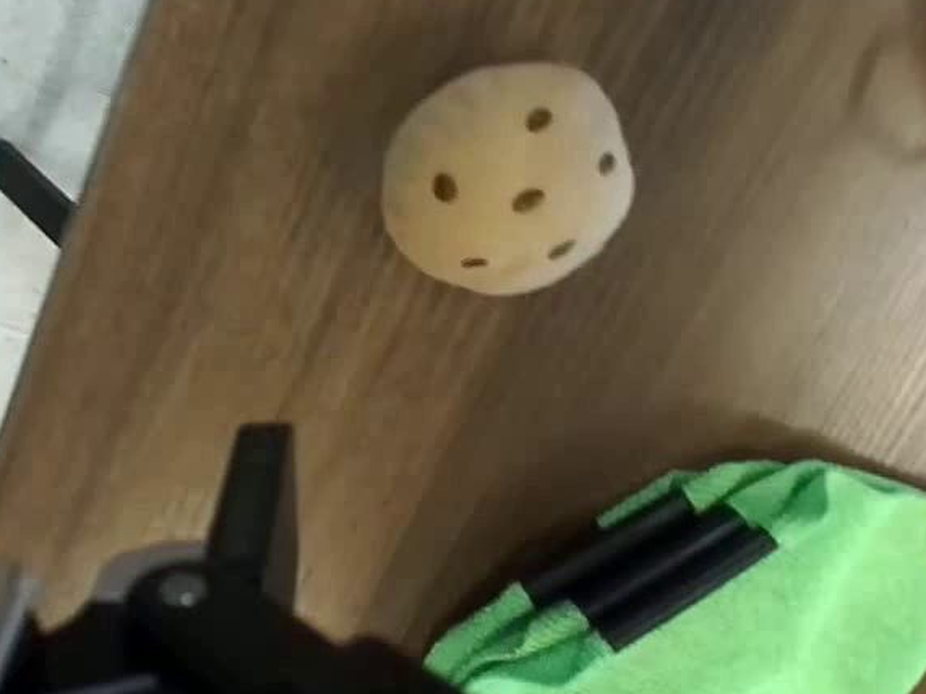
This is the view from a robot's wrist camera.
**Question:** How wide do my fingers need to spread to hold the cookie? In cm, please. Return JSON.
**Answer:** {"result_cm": 5.8}

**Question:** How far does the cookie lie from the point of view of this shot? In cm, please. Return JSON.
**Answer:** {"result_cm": 25.4}

